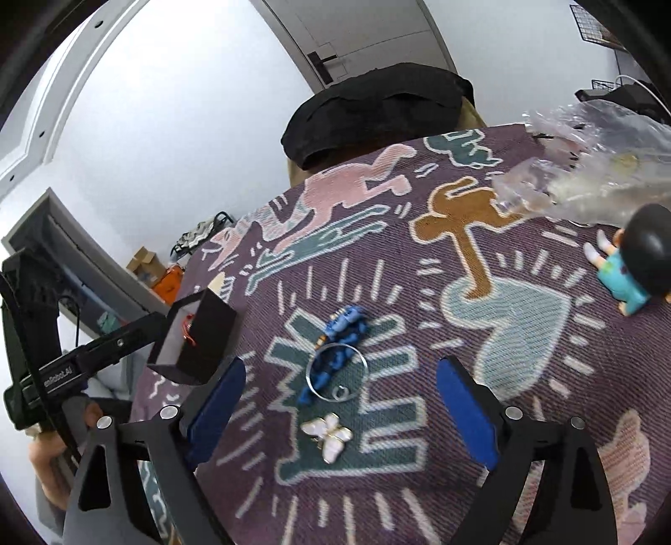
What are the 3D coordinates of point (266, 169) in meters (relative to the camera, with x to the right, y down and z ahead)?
(-0.504, -0.819, 1.590)

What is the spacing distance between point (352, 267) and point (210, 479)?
0.287 metres

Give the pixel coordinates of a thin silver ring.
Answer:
[336,371]

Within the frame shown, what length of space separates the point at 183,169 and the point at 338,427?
6.634 ft

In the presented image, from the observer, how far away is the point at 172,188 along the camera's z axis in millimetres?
1613

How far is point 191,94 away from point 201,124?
0.244 m

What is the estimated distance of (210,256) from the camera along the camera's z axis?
52.7 cm

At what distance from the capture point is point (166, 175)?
1.519 meters

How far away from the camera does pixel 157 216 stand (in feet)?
5.838

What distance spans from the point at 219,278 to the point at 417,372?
40.0 cm

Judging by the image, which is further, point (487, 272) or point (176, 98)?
point (176, 98)

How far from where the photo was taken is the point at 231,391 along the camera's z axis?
0.094 meters

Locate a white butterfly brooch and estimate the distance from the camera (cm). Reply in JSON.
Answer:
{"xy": [329, 436], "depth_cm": 17.4}

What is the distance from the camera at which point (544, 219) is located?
0.199m

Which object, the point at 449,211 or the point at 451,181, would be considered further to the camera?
the point at 451,181

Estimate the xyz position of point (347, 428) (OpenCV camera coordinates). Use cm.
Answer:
(0.6, 10.7, 17.7)

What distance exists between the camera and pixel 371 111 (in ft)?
1.651

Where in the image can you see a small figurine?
[629,268]

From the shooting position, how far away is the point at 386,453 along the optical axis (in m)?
0.152

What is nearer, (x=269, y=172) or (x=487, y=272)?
(x=487, y=272)

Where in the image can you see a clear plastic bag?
(587,176)
